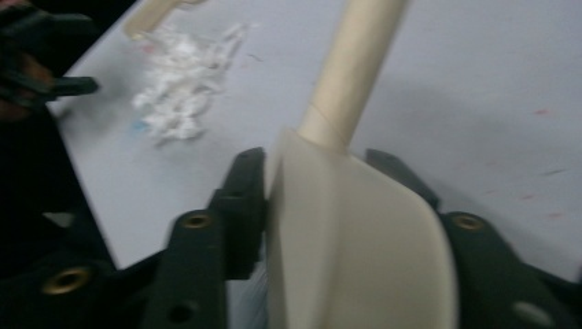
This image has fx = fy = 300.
Prompt: Tell me the distance from the viewpoint to the scraps @ (181, 82). Give it in centimetres. Roughly is fine. Digits only.
Response: 31

Prompt: I'd like the distance from the camera to the spot at pixel (122, 173). Give it in centimetres. Roughly is fine. Digits only.
Response: 29

Prompt: Is the spot at pixel (206, 178) more distant from the camera than 9.2 cm?
Response: Yes.

Prompt: The spot at pixel (236, 181) is how far from the camera? Give it in centimetres. Roughly is fine. Digits only.
Response: 9

Prompt: What distance separates the spot at pixel (100, 204) from the camera? Give it in centimetres. Roughly is fine. Digits only.
Response: 28

Prompt: Looking at this photo, is the spot at pixel (235, 211) farther from the camera than the spot at pixel (475, 36)?
Response: No.

